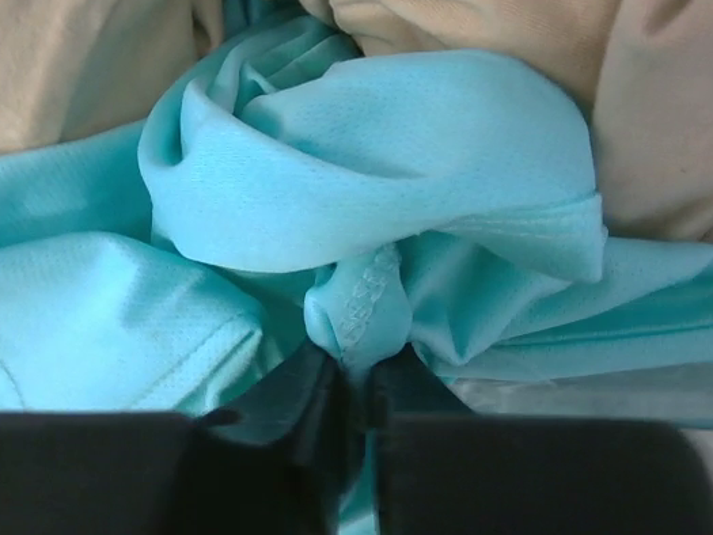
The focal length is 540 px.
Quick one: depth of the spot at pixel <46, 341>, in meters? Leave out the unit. 0.130
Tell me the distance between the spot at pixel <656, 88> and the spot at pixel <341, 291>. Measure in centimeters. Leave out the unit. 6.8
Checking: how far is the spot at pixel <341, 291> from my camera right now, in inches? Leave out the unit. 4.1
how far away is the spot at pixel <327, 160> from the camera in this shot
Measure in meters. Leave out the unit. 0.097
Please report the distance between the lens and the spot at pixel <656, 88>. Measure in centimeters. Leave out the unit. 9.1
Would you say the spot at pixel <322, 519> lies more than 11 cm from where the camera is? No
